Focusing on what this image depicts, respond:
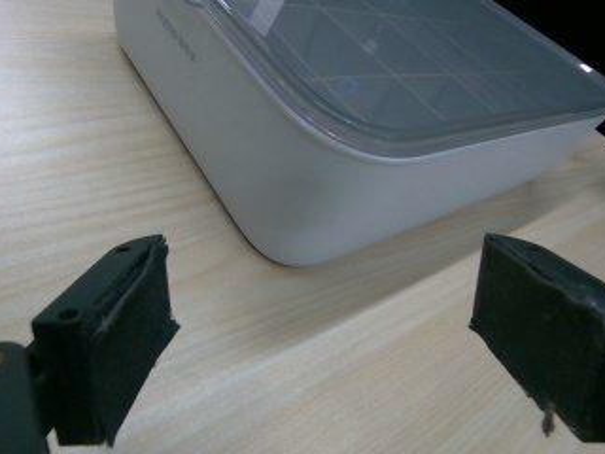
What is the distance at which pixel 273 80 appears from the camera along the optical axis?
14.2 centimetres

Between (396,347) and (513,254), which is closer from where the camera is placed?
(513,254)

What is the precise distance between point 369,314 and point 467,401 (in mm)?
57

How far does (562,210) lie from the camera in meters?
0.345

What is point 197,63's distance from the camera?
7.12 inches

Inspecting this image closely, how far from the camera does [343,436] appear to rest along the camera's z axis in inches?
6.08

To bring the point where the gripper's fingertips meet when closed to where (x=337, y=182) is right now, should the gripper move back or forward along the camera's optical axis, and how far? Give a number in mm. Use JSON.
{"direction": "forward", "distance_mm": 37}

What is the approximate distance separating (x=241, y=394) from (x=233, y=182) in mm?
88

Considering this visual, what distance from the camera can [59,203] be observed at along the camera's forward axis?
0.576 feet

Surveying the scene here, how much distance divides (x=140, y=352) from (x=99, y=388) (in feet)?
0.051

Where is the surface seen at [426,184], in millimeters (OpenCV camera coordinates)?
(57, -20, 191)

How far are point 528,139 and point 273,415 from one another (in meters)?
0.189

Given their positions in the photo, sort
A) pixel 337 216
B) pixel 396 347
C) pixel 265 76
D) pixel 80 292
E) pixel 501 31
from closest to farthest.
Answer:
pixel 80 292 → pixel 265 76 → pixel 337 216 → pixel 396 347 → pixel 501 31

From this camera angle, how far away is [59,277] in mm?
155

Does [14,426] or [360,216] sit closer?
[14,426]

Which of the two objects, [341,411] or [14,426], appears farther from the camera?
[341,411]

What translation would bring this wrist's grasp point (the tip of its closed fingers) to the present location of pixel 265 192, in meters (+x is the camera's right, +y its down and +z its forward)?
(-0.022, -0.022, 0.053)

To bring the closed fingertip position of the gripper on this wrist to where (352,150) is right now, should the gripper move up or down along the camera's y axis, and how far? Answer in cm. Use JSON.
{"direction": "up", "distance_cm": 3.3}

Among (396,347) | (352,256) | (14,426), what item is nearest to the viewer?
(14,426)

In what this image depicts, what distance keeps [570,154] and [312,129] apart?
41.9 cm

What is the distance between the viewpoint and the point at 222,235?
197mm

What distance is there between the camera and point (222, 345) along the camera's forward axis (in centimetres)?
16.1

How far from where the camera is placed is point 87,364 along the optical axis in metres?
0.063

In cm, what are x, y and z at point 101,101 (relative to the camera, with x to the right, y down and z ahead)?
(-11.5, -7.2, 22.9)

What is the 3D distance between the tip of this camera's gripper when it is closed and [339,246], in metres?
0.084

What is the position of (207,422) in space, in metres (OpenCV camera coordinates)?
(-0.033, 0.068, 0.140)

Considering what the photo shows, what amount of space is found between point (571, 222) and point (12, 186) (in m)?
0.383
